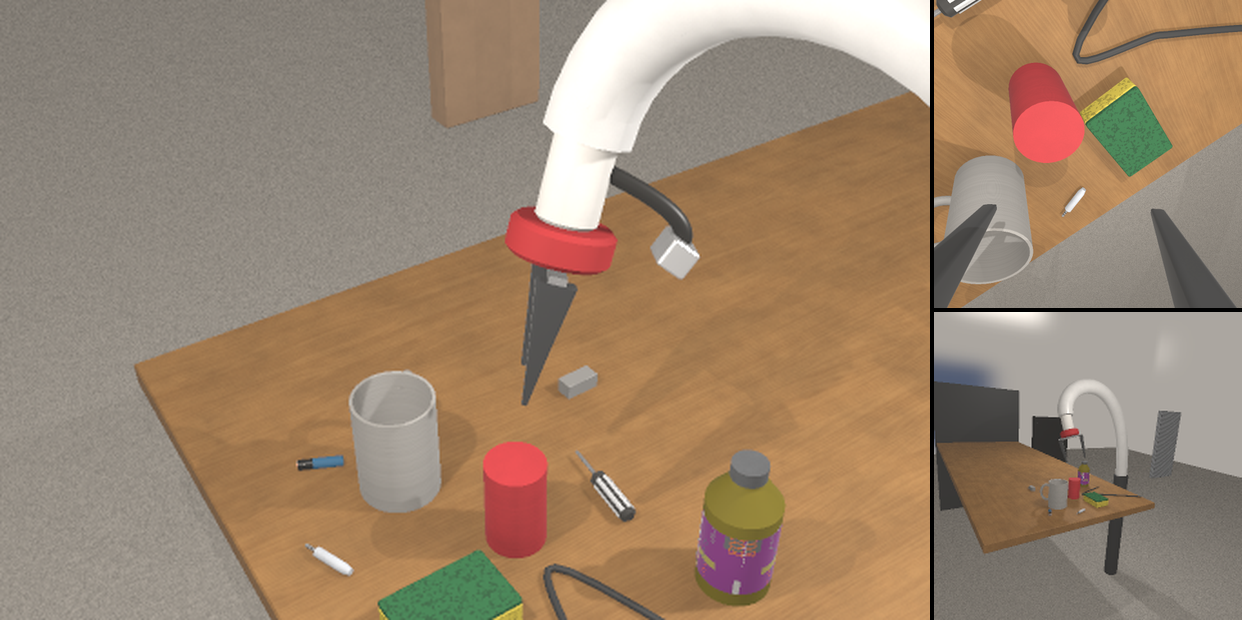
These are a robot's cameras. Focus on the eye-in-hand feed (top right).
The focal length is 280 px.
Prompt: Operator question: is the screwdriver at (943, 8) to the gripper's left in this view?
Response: Yes

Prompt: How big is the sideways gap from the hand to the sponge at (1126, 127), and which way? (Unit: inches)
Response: 1.7 in right

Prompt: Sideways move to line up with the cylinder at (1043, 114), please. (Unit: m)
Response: 0.027 m left

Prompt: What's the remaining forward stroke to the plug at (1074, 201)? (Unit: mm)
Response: 203 mm

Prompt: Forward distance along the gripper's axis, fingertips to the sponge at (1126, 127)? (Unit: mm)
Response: 170 mm

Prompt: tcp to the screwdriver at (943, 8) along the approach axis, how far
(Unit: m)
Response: 0.113 m

